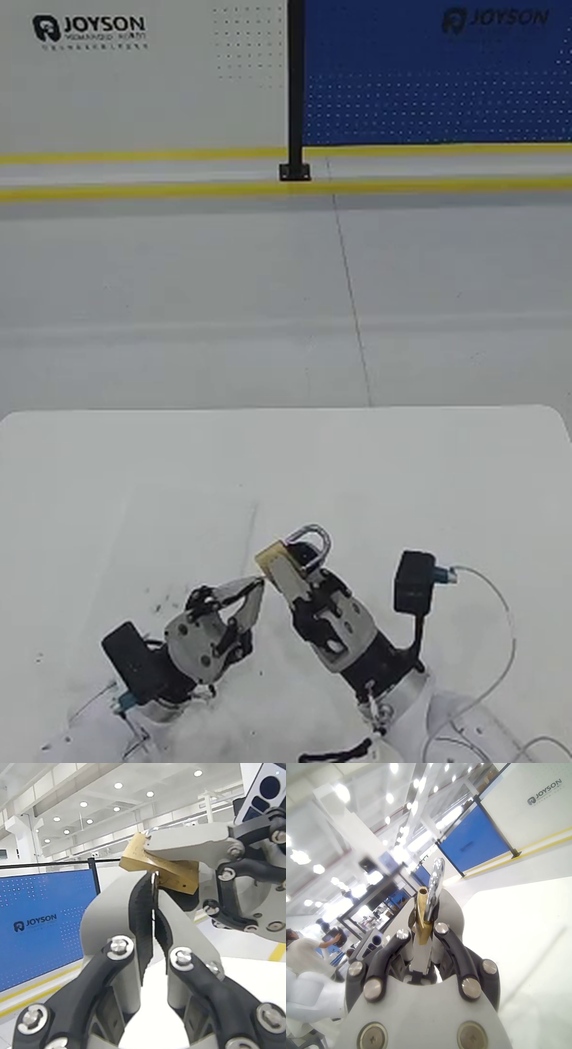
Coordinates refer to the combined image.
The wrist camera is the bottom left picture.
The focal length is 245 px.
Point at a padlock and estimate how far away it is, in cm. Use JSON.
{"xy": [153, 864], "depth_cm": 13.5}
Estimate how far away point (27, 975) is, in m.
2.089
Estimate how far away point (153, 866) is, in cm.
13.5
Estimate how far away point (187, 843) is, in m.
0.131
